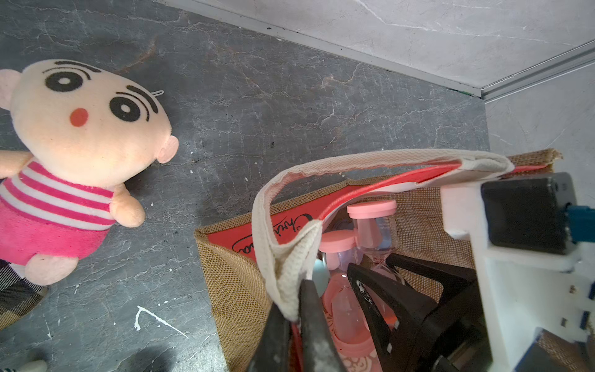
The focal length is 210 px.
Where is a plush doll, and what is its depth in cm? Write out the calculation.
Location: (73, 161)
Opposite edges: (89, 65), (89, 254)
Apparent span = 254 − 65 = 189 px
Actual span ≈ 16.5 cm
Depth = focal length × actual span ÷ apparent span = 210 × 16.5 ÷ 189 = 18.3 cm
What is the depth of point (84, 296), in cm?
22.6
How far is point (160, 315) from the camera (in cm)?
25.0
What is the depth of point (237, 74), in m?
0.312
